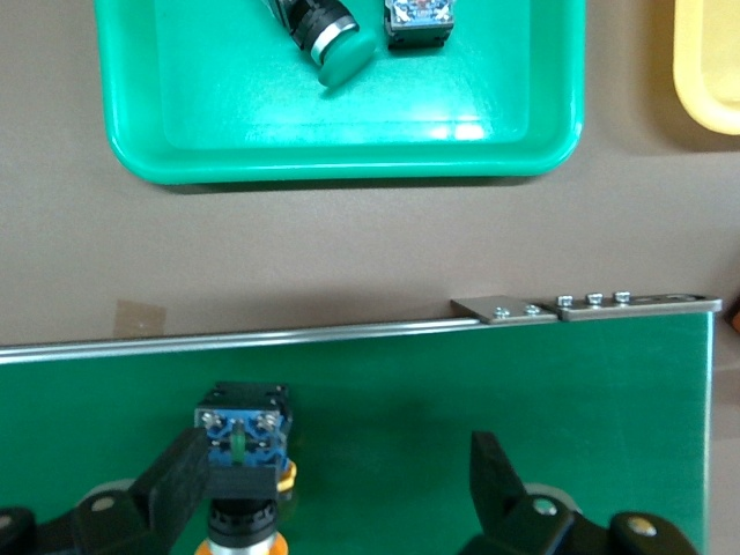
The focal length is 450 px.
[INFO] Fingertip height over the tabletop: 11.1 cm.
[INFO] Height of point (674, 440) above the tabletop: 6.6 cm.
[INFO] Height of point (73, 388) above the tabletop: 7.2 cm.
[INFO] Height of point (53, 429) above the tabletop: 7.2 cm.
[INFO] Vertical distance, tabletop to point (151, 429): 7.2 cm.
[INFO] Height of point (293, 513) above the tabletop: 7.1 cm.
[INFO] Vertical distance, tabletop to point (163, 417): 7.2 cm.
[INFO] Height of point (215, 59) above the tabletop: 0.0 cm.
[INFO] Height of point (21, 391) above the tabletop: 7.2 cm.
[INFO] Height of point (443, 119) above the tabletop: 0.0 cm.
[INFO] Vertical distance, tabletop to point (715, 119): 2.7 cm.
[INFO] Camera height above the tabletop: 26.7 cm.
